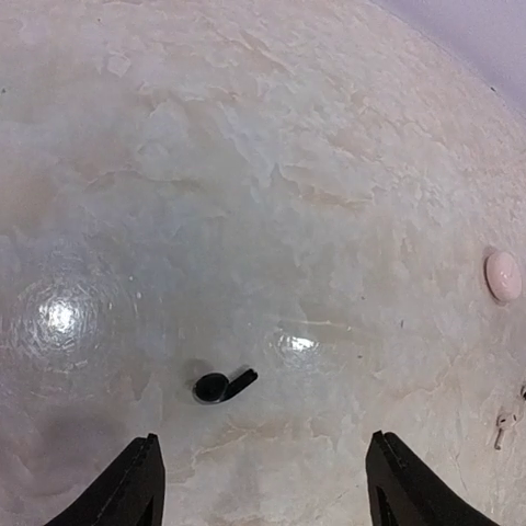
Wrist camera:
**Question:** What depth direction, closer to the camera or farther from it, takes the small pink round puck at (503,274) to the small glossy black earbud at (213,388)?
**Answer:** closer

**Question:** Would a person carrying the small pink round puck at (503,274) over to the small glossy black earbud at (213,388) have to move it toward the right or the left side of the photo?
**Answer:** left

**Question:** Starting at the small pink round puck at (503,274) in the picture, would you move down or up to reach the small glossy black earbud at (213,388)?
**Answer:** down

